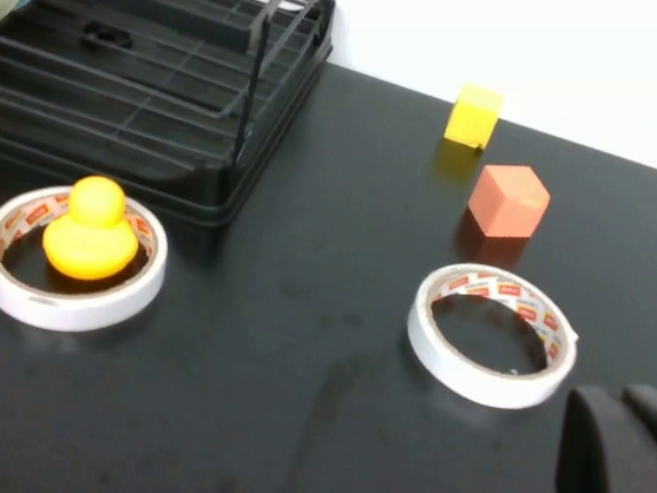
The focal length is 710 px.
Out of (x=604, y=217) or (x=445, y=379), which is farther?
(x=604, y=217)

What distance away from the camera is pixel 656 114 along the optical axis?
2.053ft

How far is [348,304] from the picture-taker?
1.366ft

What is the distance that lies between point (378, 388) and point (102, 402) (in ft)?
0.450

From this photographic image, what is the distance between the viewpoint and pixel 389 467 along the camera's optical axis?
0.341 meters

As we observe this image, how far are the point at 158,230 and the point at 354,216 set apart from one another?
14.0 cm

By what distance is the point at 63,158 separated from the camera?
43.7cm

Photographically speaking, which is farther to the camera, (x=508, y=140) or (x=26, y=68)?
(x=508, y=140)

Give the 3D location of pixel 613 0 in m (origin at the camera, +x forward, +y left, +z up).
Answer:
(0.580, -0.230, 0.198)

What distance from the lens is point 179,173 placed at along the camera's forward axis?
0.428 metres

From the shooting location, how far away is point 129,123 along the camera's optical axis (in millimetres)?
476

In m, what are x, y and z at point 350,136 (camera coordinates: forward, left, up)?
(0.555, -0.017, 0.086)

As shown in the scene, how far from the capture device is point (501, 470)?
0.355 metres

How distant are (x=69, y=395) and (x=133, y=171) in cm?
15.2

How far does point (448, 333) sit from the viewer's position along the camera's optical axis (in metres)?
0.418

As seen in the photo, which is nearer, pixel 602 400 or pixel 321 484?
pixel 602 400

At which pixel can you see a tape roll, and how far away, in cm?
[493,333], 42.7 cm

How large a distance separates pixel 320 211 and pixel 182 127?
109 mm
